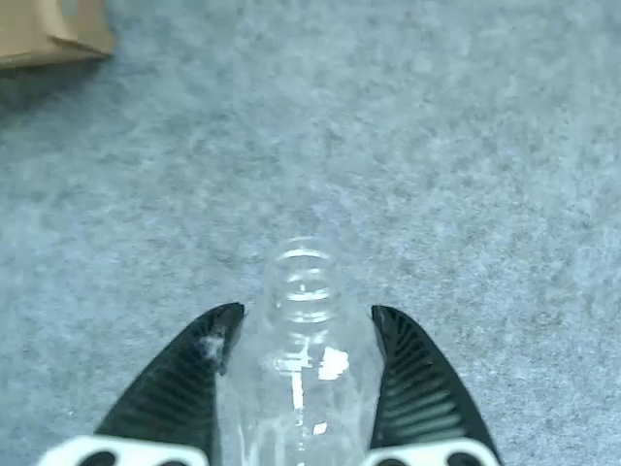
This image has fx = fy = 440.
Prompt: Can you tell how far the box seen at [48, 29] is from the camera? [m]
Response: 0.126

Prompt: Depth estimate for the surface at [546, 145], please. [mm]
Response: 184

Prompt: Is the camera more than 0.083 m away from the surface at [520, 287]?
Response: yes

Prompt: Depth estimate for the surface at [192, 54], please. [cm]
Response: 16.9

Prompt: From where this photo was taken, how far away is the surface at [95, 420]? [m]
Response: 0.221

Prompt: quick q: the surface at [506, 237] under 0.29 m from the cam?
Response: yes

